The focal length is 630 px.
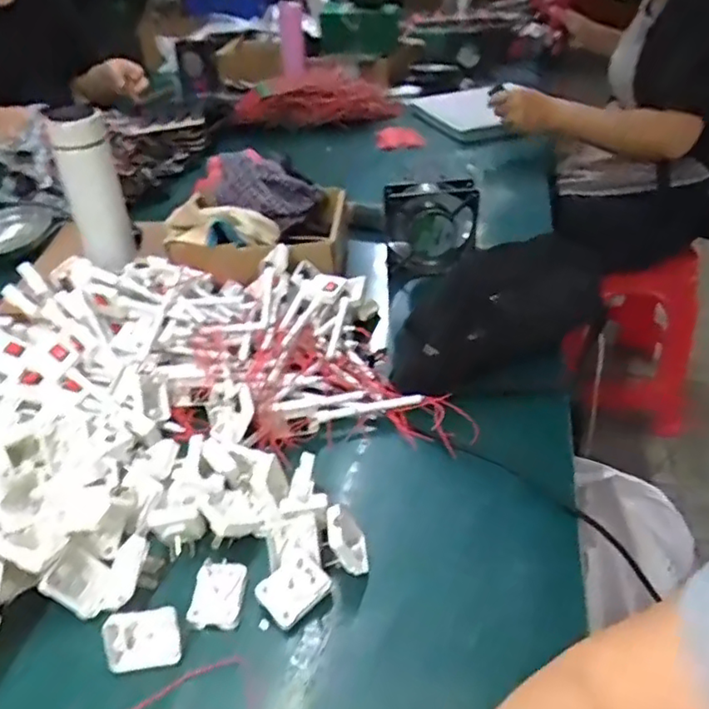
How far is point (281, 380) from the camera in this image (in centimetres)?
63.9

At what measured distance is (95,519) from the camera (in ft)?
1.560

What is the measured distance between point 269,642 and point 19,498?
22.1 cm

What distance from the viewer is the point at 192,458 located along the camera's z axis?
56.5 cm

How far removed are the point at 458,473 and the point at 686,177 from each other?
2.997 feet

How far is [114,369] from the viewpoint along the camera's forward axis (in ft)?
2.189

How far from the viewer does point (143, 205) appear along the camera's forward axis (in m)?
1.132

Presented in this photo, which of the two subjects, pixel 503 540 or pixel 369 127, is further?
pixel 369 127

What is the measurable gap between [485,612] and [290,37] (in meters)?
1.715

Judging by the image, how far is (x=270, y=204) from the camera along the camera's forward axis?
845 millimetres

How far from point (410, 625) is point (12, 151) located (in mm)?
1036

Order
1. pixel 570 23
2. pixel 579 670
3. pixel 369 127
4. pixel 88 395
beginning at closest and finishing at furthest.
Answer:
pixel 579 670 < pixel 88 395 < pixel 369 127 < pixel 570 23

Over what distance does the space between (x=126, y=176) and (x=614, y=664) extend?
1.030 metres

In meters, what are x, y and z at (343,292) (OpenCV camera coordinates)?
(-0.013, -0.074, 0.748)

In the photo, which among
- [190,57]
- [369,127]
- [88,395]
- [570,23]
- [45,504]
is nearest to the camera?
[45,504]

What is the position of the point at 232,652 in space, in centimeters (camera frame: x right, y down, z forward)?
(-8.6, 21.1, 44.4)

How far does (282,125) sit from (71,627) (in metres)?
1.267

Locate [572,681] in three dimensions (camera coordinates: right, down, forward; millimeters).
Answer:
(104, 156, 299)

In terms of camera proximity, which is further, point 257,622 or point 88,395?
point 88,395

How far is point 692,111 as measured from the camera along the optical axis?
1.053 m

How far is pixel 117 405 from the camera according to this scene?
635mm

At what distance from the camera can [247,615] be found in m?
0.469

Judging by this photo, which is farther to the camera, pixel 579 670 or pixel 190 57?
pixel 190 57
